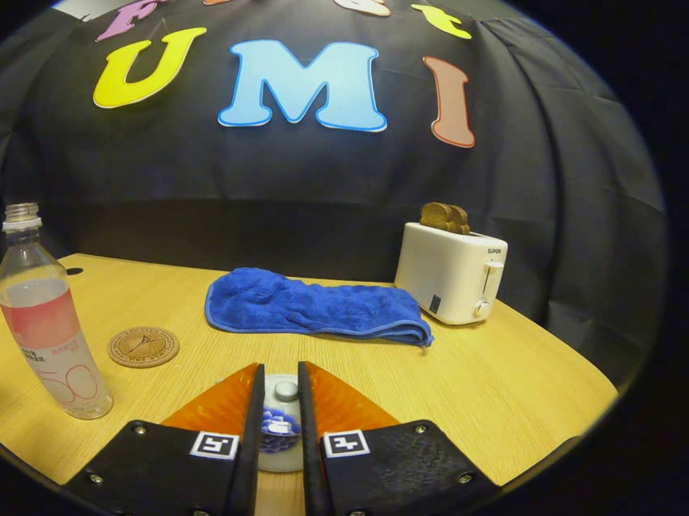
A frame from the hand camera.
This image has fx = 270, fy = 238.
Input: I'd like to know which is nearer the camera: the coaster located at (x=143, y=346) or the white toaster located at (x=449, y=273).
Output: coaster
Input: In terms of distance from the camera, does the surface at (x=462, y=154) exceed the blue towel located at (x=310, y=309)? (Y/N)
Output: Y
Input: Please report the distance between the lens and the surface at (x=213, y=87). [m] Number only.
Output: 0.446
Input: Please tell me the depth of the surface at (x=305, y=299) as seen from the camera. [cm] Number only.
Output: 42.7
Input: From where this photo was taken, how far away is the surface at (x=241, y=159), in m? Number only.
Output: 0.515
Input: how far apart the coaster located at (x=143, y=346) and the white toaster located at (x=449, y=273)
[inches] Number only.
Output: 18.6
